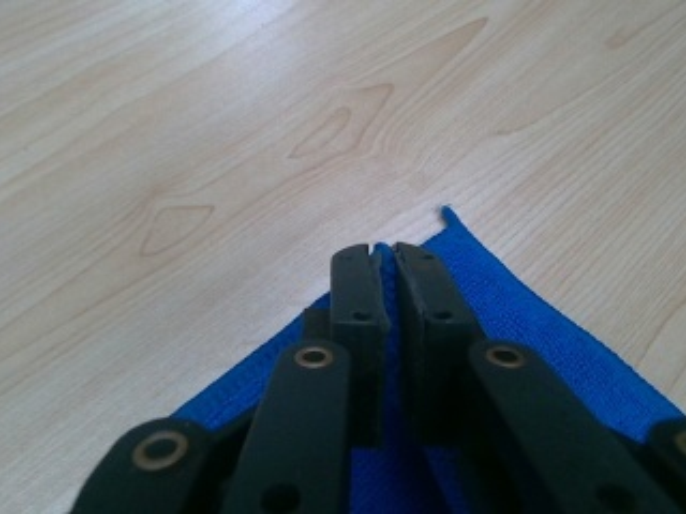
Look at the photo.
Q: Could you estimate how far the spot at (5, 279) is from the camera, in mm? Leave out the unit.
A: 158
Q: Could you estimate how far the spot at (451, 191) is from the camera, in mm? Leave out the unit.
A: 190
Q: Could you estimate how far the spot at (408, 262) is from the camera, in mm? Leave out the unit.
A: 109
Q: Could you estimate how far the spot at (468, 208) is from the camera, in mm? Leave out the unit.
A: 187
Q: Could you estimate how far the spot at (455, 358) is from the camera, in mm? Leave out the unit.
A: 80
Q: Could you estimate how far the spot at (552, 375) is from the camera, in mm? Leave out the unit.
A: 69
